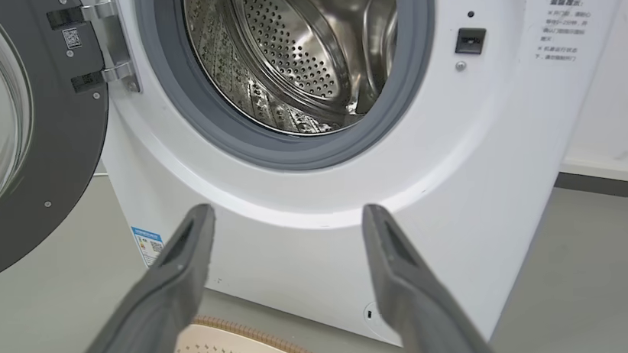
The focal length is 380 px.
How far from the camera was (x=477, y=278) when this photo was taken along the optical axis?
1.540 ft

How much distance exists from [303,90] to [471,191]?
503 millimetres

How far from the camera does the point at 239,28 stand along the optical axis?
0.81 m

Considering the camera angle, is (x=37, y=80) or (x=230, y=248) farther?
(x=230, y=248)

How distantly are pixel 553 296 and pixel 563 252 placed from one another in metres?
0.14

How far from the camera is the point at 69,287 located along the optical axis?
2.442 ft

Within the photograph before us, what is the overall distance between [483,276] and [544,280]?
374 mm

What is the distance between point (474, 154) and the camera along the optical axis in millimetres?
388

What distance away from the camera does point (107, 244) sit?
2.804 ft

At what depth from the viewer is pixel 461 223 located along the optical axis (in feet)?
1.43

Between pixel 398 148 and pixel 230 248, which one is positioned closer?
pixel 398 148

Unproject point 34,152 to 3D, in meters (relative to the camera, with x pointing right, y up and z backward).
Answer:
(-0.329, 0.029, -0.415)

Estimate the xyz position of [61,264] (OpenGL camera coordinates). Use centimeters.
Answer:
(-57.9, -20.1, -80.1)

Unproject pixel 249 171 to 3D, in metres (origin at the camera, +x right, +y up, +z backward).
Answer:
(-0.092, 0.007, -0.520)

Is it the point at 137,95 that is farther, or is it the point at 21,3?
the point at 137,95

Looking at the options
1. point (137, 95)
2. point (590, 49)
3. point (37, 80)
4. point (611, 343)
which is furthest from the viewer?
point (611, 343)

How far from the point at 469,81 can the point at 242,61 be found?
54.5cm

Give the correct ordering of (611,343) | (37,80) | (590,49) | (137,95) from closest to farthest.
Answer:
(590,49), (37,80), (137,95), (611,343)

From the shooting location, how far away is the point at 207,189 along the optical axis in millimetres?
554

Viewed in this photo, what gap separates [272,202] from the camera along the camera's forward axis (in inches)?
20.94

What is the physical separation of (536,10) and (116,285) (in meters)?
0.81

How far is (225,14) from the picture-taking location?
79.0 centimetres

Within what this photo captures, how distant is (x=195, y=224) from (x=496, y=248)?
0.42 m
